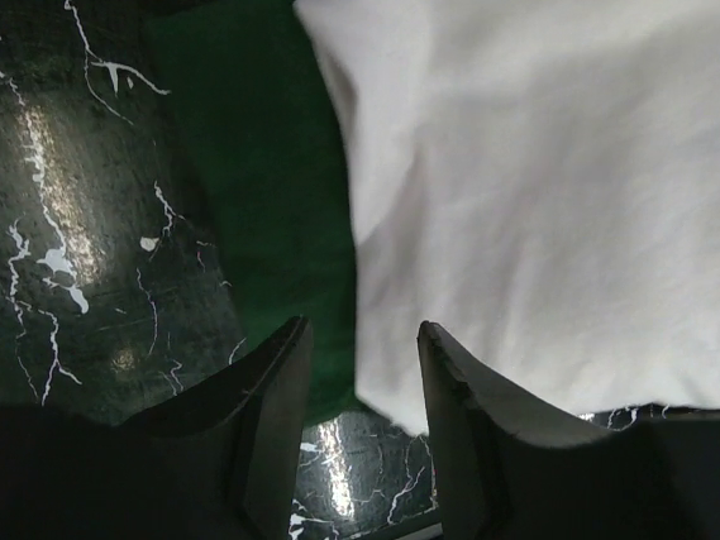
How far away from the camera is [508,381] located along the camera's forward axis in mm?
98

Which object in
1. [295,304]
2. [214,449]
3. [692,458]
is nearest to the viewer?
[692,458]

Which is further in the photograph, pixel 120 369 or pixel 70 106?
pixel 120 369

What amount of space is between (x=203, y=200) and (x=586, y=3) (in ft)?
0.523

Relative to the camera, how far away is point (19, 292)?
17.6cm

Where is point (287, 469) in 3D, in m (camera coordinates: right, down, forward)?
(-0.017, 0.047, 0.116)

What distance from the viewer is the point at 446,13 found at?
171mm

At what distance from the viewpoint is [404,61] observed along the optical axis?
0.169 meters

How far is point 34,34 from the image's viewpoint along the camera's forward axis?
15.0 cm

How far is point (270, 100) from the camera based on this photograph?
0.573 feet

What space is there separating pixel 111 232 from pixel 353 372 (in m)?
0.118

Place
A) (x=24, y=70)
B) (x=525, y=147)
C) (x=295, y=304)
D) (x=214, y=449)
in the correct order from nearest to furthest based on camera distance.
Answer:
(x=214, y=449) < (x=24, y=70) < (x=525, y=147) < (x=295, y=304)

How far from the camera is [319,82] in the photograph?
17.4 cm

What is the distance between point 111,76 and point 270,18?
5.5 centimetres

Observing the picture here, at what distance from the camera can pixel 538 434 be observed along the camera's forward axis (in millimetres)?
69

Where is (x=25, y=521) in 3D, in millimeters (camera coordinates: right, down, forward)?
(-23, 17, 34)

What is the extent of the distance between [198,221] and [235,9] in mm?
75

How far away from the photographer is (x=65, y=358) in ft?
0.625

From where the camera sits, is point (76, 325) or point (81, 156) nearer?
point (81, 156)

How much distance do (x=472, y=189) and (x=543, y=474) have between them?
0.145 m

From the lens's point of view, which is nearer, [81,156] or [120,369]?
[81,156]

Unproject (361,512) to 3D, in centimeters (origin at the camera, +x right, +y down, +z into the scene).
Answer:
(0.1, 13.7, 27.5)

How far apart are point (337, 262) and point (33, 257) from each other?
0.361 feet
